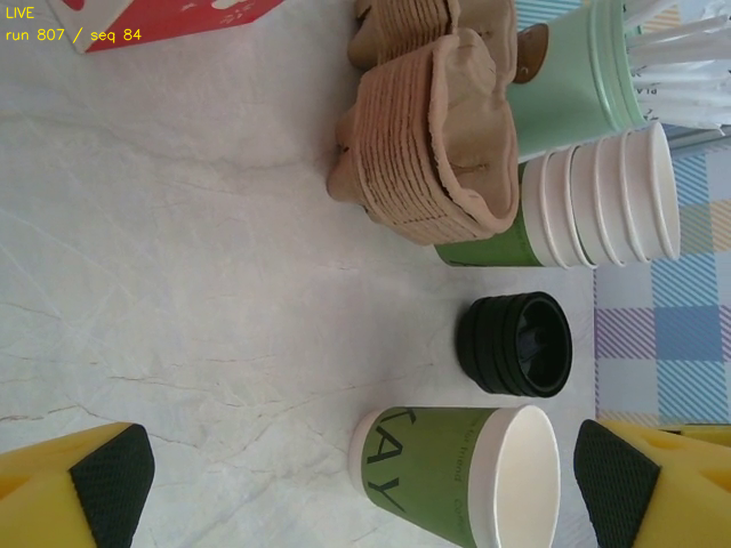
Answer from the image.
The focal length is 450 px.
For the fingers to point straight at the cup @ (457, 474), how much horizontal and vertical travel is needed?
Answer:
5.0 cm to the right and 12.1 cm down.
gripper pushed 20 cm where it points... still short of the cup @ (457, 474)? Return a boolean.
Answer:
False
